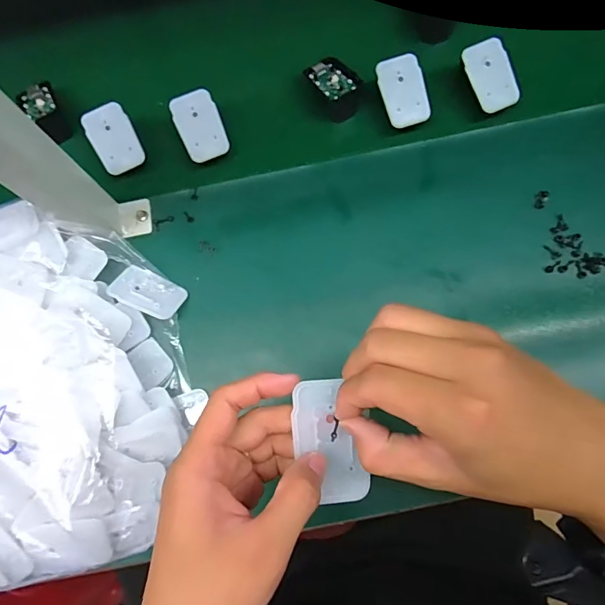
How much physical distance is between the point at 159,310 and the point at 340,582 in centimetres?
30.2

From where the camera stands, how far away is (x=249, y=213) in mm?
446

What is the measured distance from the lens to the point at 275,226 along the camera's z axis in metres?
0.440

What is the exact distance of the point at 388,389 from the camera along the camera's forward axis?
0.200 metres

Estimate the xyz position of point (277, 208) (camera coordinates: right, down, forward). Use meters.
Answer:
(-0.025, -0.096, 0.442)

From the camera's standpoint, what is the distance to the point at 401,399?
19.5 centimetres

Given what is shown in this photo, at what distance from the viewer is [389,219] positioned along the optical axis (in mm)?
431

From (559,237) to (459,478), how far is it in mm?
324

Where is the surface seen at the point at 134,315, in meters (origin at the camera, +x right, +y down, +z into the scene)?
(-0.163, 0.013, 0.423)

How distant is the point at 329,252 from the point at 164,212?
0.589 feet

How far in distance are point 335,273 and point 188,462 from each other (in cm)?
25.2

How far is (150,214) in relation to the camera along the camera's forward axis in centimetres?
45.6

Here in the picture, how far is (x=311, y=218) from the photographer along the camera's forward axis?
436 mm

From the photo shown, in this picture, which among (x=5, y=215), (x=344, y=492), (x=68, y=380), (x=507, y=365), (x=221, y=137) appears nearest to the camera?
(x=507, y=365)

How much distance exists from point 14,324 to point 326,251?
287 mm

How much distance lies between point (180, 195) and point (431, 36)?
1.110ft

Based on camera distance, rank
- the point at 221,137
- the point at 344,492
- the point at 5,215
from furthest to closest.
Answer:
the point at 221,137 > the point at 5,215 > the point at 344,492

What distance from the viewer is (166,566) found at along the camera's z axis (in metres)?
0.211

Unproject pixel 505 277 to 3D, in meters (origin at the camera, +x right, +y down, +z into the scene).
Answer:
(0.198, -0.024, 0.424)

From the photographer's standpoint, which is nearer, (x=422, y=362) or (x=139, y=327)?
(x=422, y=362)

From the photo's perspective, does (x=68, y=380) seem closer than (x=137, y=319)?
Yes

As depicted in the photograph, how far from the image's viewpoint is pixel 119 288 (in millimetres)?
423
